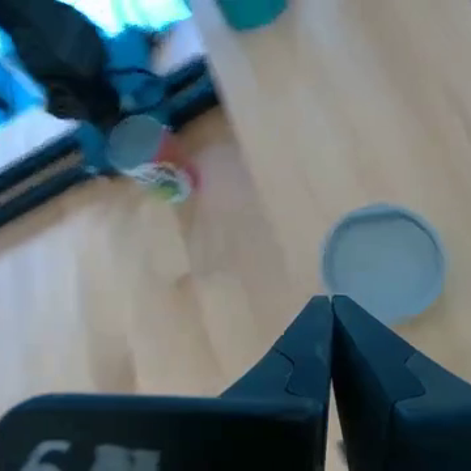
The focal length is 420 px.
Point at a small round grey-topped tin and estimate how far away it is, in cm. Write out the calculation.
Pixel: (383, 257)
Opposite edges: (331, 231), (441, 291)
Apparent size = sqrt((441 - 331)**2 + (291 - 231)**2) = 125 px
Actual size ~ 6.9 cm
Distance from the camera = focal length * actual size / apparent size = 420 * 6.9 / 125 = 23.2 cm
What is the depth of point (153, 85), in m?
0.528
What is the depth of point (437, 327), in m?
0.232
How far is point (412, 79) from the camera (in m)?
0.289
